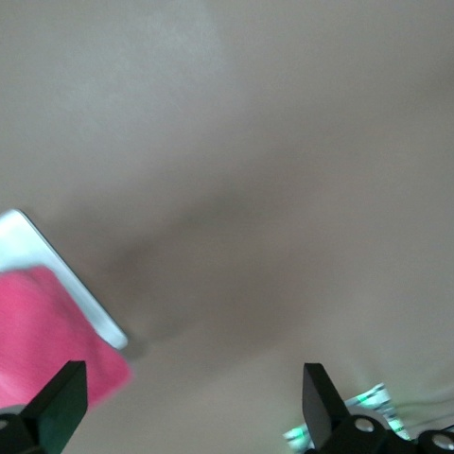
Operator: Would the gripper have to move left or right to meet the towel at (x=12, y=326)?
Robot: left
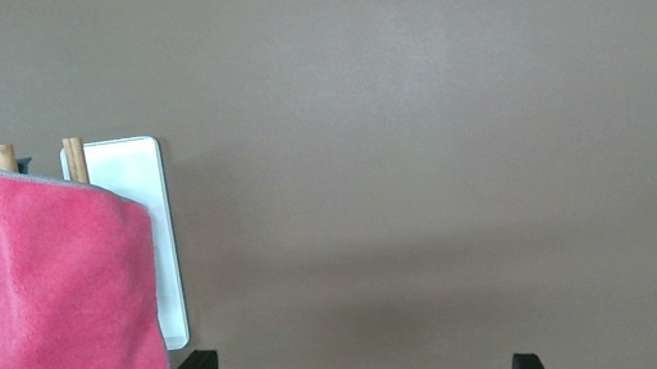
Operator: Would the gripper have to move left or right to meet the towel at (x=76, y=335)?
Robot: left
